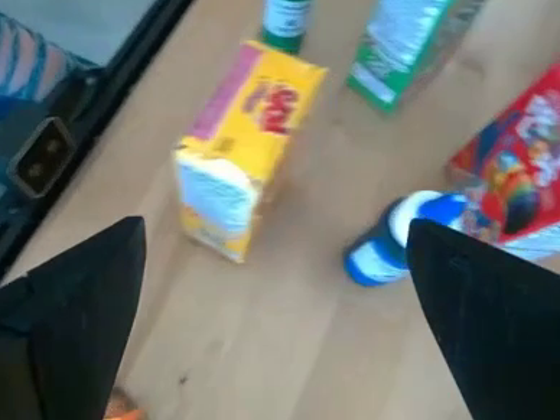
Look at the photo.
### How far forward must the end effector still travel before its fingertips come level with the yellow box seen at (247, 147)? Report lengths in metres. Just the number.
0.085

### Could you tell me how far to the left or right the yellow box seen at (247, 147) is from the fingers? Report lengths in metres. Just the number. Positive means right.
-0.007

